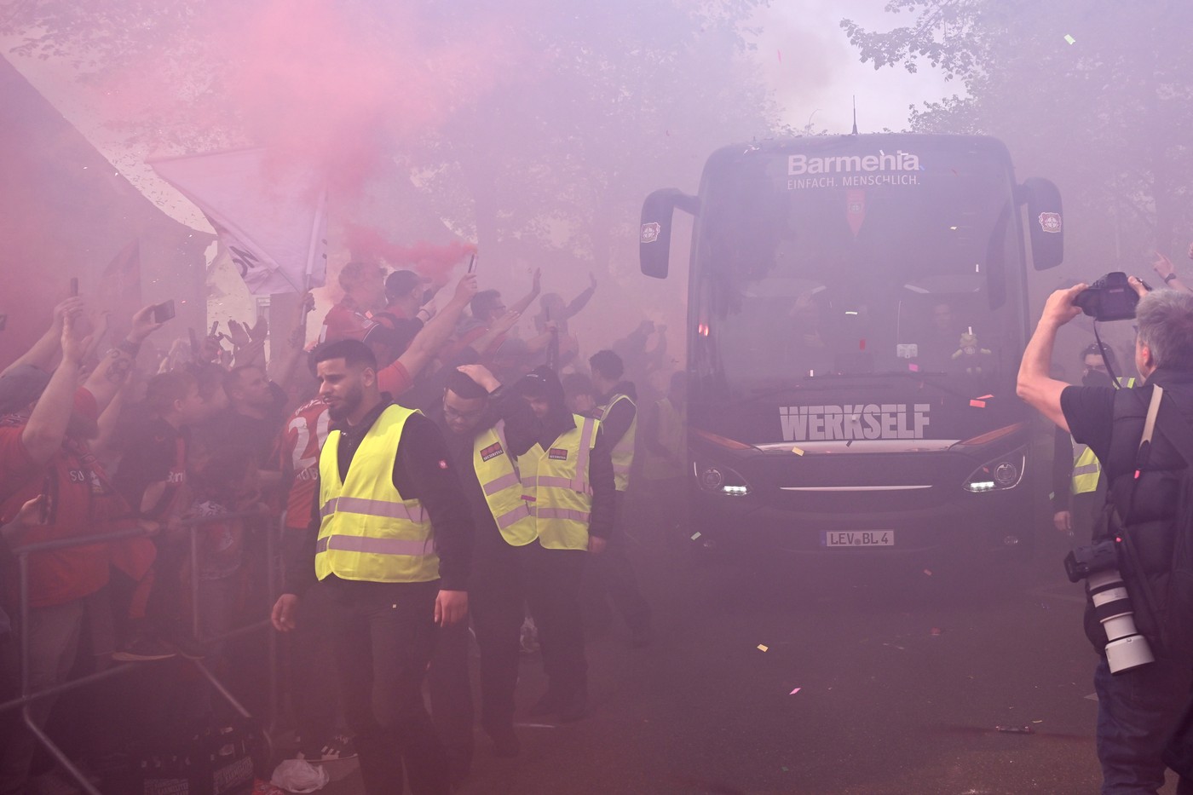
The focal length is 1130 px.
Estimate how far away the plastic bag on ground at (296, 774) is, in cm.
483.2
